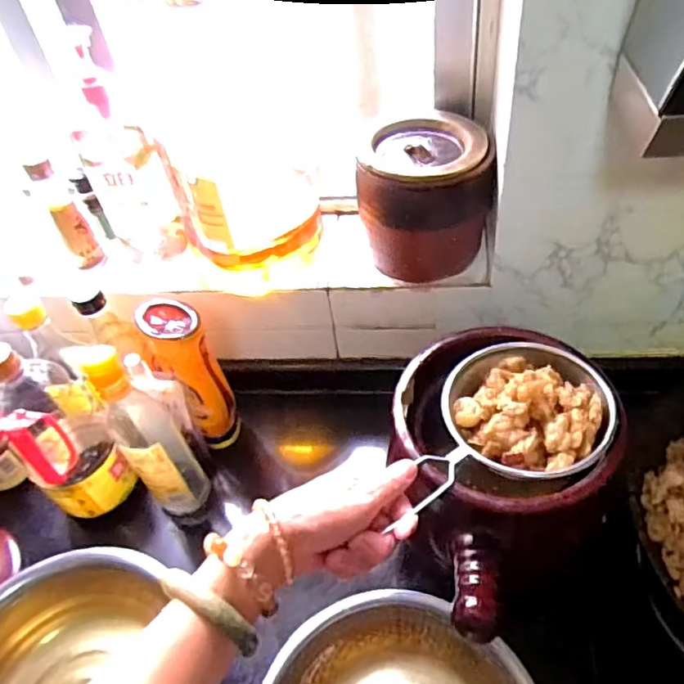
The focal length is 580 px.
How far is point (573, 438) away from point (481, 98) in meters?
0.398

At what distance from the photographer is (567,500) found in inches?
17.16

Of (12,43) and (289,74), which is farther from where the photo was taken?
(12,43)

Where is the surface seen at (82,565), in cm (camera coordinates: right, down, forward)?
(-26.3, 22.7, 58.4)

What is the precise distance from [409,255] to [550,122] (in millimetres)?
211

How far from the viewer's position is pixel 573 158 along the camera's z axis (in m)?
0.531

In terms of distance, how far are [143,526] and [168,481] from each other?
242 mm

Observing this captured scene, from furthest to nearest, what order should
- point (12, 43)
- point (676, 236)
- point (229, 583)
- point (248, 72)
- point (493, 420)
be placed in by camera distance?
point (12, 43), point (248, 72), point (676, 236), point (493, 420), point (229, 583)

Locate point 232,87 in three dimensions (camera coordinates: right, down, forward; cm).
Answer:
(-13.1, -30.5, 69.1)

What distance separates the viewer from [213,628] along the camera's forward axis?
13.76 inches

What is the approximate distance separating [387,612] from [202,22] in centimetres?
67.4

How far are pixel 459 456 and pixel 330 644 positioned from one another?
0.231 metres

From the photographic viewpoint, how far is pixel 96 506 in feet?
2.209

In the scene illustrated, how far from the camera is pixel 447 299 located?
687mm

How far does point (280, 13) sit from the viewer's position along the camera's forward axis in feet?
2.309

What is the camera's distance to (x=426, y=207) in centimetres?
63.3

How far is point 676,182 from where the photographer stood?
0.547 m

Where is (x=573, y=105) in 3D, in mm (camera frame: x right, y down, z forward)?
(199, -204, 495)

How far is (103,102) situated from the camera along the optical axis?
0.612m

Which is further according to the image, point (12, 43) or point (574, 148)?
point (12, 43)

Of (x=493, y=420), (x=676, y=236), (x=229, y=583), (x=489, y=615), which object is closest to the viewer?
(x=229, y=583)

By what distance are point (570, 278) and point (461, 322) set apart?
0.435 feet

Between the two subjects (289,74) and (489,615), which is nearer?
(489,615)
